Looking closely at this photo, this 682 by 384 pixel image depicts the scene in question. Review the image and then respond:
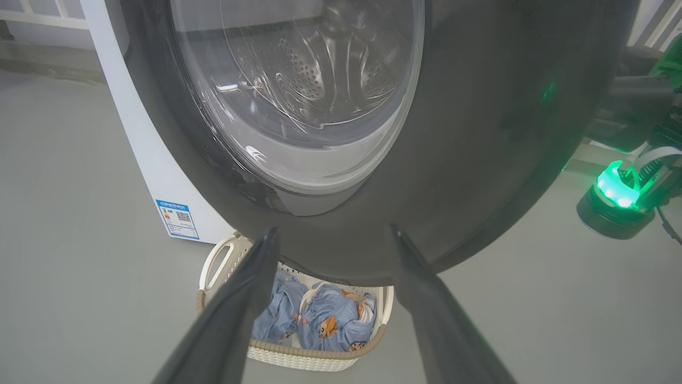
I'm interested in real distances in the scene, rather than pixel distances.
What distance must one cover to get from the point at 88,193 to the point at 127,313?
1.291 feet

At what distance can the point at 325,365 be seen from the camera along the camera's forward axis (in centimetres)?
38.6

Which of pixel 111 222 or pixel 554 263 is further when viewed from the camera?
pixel 554 263

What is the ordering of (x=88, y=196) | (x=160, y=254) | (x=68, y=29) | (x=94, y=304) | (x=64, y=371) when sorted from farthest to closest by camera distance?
(x=68, y=29) → (x=88, y=196) → (x=160, y=254) → (x=94, y=304) → (x=64, y=371)

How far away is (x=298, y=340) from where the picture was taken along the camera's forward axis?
1.468 ft

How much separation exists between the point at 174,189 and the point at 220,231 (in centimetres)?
12.4

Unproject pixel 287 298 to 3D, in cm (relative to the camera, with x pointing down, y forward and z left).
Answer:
(19.5, 46.3, 9.2)

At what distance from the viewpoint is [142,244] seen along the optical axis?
1.885 ft

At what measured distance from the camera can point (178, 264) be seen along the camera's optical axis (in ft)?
1.811

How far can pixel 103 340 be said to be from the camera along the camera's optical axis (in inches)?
16.73

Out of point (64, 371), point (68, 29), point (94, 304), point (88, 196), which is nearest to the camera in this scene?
point (64, 371)

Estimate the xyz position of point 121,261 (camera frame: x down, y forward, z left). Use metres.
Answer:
(0.153, 0.536, 0.454)

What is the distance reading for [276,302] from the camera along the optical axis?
44.5cm

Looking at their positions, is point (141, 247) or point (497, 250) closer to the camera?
point (141, 247)

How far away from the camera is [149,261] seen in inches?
21.48

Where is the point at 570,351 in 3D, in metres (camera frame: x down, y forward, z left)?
(0.341, 0.525, -0.476)

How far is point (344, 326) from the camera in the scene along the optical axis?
41.1 centimetres

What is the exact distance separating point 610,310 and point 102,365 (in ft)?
3.493

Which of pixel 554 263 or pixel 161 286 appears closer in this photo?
pixel 161 286

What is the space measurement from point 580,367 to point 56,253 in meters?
1.095

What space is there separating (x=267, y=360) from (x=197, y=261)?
0.905ft

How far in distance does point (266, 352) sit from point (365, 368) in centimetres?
19.4

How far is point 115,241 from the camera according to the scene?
568 millimetres
